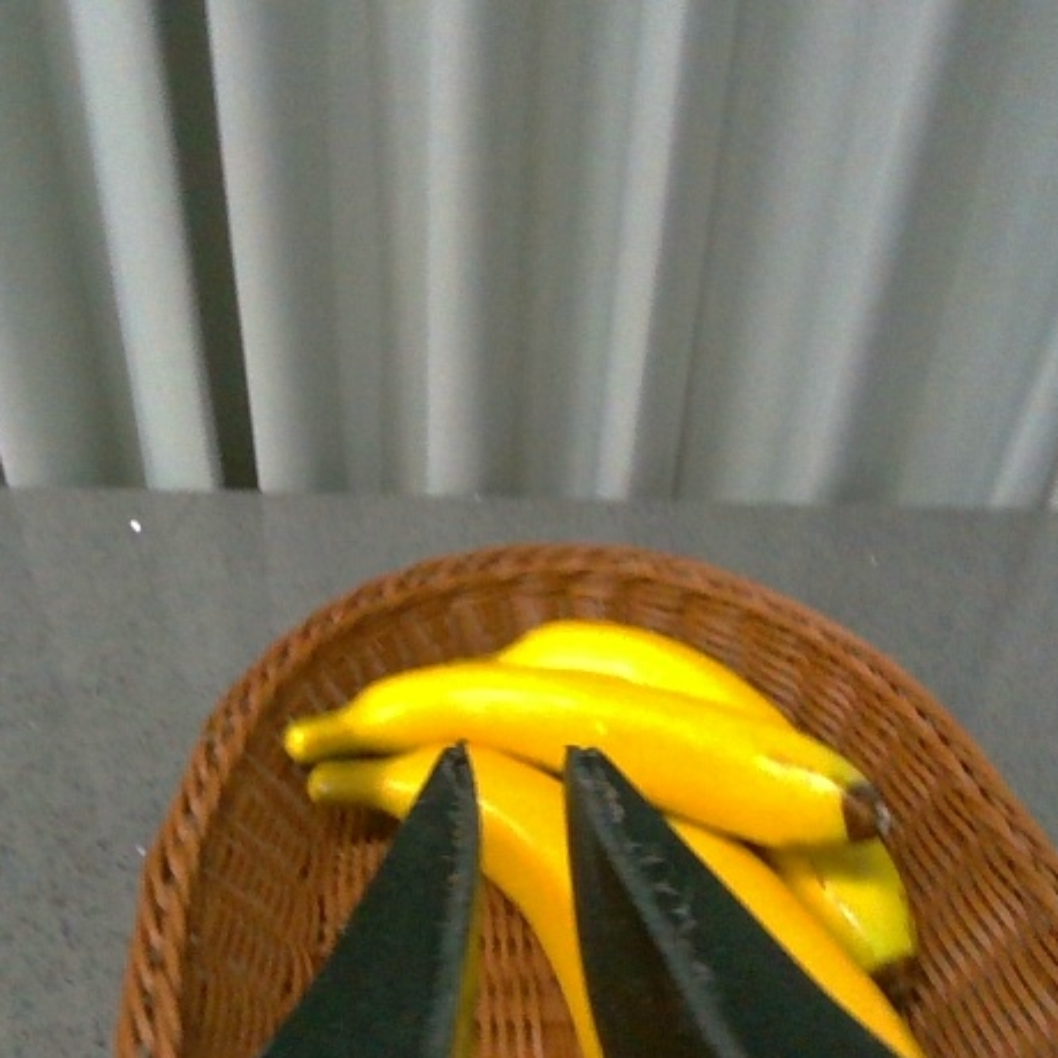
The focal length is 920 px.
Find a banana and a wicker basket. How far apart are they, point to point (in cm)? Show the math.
Banana: at (684, 748), depth ~ 29.8 cm
Wicker basket: at (1026, 1010), depth ~ 24.7 cm
Gap across the image ~ 10.0 cm
Depth gap = 29.8 - 24.7 = 5.1 cm
Distance = sqrt(gap across the image**2 + depth gap**2) = sqrt(10.0**2 + 5.1**2) = 11.2 cm
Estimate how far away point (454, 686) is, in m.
0.343
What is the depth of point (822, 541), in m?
0.563
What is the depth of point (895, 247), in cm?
53.5
